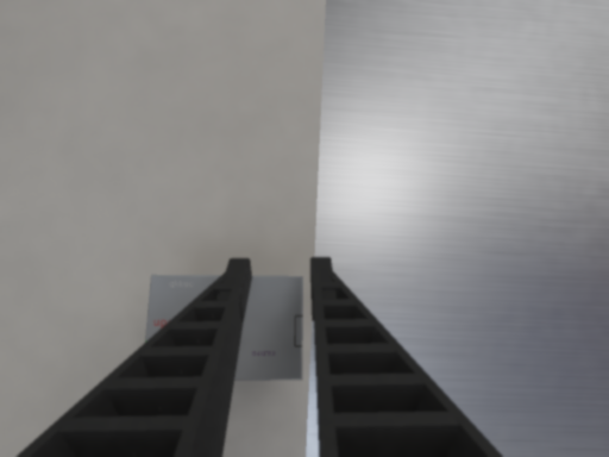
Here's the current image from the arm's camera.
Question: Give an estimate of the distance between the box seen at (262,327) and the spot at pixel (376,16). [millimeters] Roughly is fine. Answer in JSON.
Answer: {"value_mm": 238}

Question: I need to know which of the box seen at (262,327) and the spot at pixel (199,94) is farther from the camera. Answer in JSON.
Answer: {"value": "spot at pixel (199,94)"}

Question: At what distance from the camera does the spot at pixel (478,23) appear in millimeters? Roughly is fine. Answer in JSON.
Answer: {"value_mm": 254}

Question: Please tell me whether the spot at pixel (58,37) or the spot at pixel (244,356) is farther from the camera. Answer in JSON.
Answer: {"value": "spot at pixel (58,37)"}

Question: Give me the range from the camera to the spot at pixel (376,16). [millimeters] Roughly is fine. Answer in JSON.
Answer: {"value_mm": 249}

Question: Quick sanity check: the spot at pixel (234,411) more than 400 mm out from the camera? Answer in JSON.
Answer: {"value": false}

